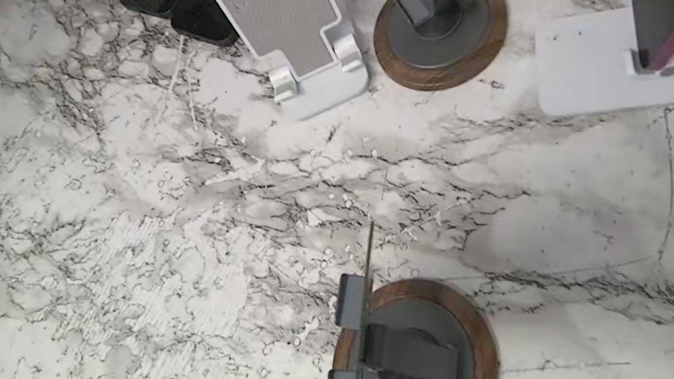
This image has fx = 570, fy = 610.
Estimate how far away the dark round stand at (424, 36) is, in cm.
38.4
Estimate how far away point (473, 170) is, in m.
0.35
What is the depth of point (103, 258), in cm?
41.6
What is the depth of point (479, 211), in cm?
34.1
